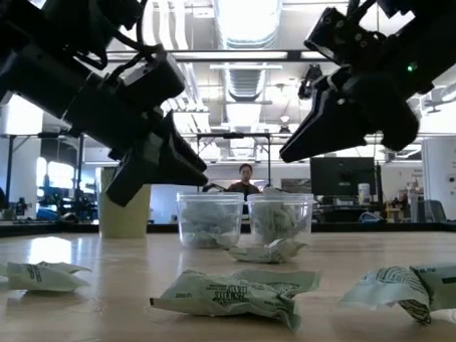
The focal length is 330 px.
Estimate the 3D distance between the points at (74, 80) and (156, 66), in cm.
7.3
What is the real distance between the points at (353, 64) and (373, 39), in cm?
2.5
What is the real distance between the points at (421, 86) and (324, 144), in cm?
9.6
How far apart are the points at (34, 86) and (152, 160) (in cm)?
12.5
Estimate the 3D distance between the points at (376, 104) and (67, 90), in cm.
25.6
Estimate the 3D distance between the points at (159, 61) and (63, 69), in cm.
8.3
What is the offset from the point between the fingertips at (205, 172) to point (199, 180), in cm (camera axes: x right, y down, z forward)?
-0.5, 0.9, -1.5
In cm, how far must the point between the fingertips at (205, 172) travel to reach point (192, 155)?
2.5
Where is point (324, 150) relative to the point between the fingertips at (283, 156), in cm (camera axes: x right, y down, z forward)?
3.6, -0.4, -2.6
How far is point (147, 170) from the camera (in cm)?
26.9
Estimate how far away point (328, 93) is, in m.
0.282
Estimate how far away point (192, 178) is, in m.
0.366
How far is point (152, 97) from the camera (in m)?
0.306
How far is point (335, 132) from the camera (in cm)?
30.9
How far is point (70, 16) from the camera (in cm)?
27.5
